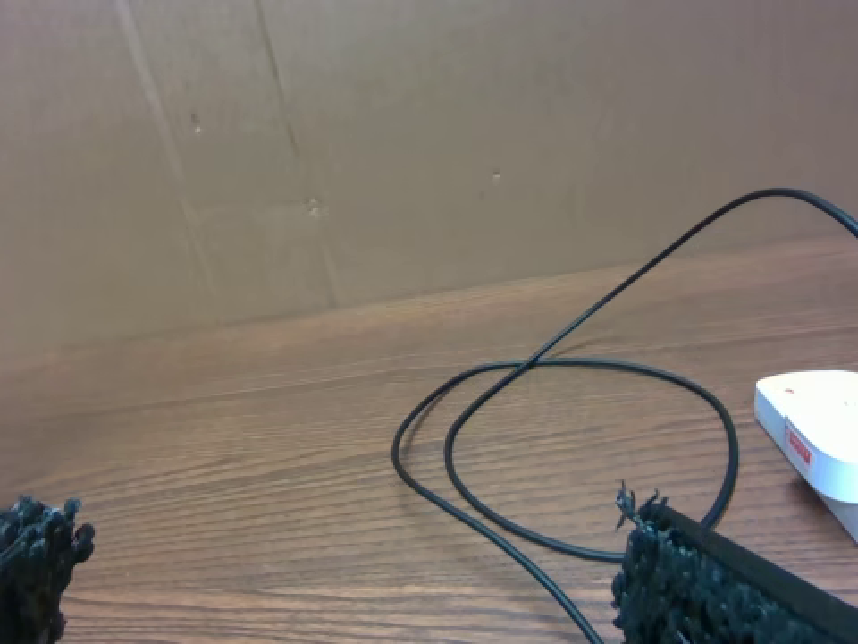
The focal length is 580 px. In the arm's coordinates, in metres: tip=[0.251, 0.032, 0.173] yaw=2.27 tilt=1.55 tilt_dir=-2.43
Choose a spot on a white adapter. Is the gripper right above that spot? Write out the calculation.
White adapter: at (851, 440)
Spot straight below the gripper: below the image
Gap right in the image ≈ 0.204 m
Gap up in the image ≈ 0.149 m
Image right, in the arm's axes = (cos(yaw), sin(yaw)) = (cos(2.27), sin(2.27)) = (-0.644, 0.765)
Image up, in the arm's axes = (-sin(yaw), cos(yaw)) = (-0.765, -0.644)
Move = gap right × image right + gap up × image up = 0.204 × (-0.644, 0.765) + 0.149 × (-0.765, -0.644) = (-0.245, 0.060) m
New position = tip + move = (0.251, 0.032) + (-0.245, 0.060) = (0.006, 0.092) m
Length of the move = √((-0.245)² + 0.060²) = 0.252 m
Lined up (within 0.02 m)? 0.252 ≥ 0.02, so no
